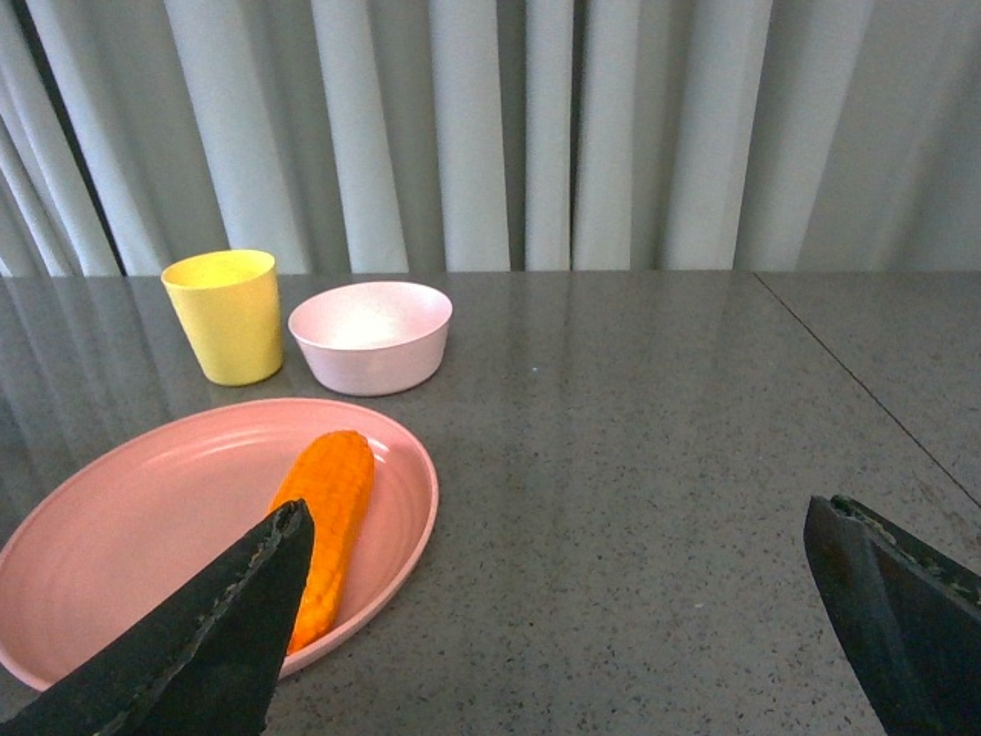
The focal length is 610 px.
Keeping the orange corn where it is, which way must the plate seen at (127, 529) be moved to reach it, right or left?
1: right
2: left
=> 1
For the orange corn to reach the cup, which vertical direction in the image does it need to move?
1: up
2: down
=> 1
Up or down in the image: which way must the cup move to reach the plate seen at (127, 529)?
1: down
2: up
=> 1
The gripper won't move. Which way, right or left in this image, does the cup have to travel to get in line with it?
1: left
2: right
=> 2
